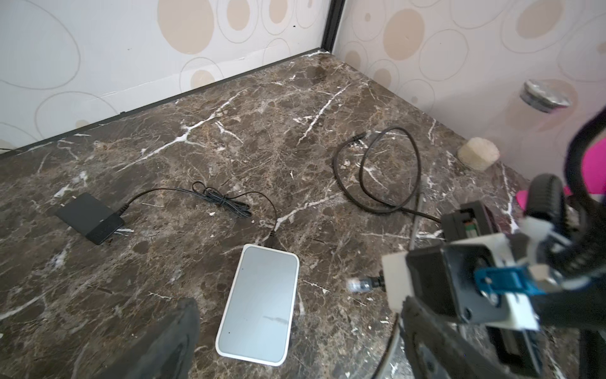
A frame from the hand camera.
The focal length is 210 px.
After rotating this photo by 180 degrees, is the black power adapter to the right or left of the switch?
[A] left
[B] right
[B]

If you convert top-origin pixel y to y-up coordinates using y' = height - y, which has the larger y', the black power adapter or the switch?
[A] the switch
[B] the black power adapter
[B]

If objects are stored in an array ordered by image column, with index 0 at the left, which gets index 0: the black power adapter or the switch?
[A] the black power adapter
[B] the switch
[A]

